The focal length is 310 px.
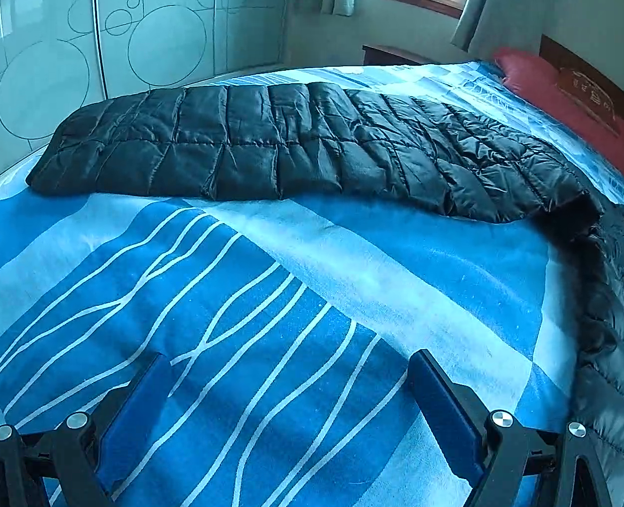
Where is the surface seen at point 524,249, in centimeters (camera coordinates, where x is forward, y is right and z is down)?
(17.2, 14.6, -0.5)

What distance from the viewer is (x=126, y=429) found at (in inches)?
2.53

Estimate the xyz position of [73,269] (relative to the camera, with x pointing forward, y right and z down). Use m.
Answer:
(0.123, -0.124, 0.006)

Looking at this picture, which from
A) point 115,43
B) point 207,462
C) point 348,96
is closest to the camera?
point 207,462

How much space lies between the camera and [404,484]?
79 mm

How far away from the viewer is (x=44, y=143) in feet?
3.624

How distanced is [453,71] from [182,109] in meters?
0.879

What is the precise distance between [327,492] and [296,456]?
0.017 meters

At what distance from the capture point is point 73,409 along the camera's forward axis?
0.079m

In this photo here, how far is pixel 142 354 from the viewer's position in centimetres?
10.3

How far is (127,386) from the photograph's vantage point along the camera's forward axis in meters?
0.077

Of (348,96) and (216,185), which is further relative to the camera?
(348,96)

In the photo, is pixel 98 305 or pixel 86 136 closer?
pixel 98 305

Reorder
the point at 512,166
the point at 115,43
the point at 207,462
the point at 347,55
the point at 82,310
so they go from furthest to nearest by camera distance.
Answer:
the point at 347,55 > the point at 115,43 > the point at 512,166 > the point at 82,310 > the point at 207,462

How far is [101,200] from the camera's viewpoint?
15.7 cm

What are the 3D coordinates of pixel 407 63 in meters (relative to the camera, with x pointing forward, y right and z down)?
(1.315, 0.509, -0.998)

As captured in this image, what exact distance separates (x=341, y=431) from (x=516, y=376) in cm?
8.9

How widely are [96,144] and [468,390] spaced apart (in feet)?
0.851

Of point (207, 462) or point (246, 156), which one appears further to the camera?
point (246, 156)

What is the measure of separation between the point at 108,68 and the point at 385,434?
6.275 ft

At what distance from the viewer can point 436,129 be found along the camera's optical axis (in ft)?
0.804

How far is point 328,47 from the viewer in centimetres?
181.7

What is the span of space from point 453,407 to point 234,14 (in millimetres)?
2256
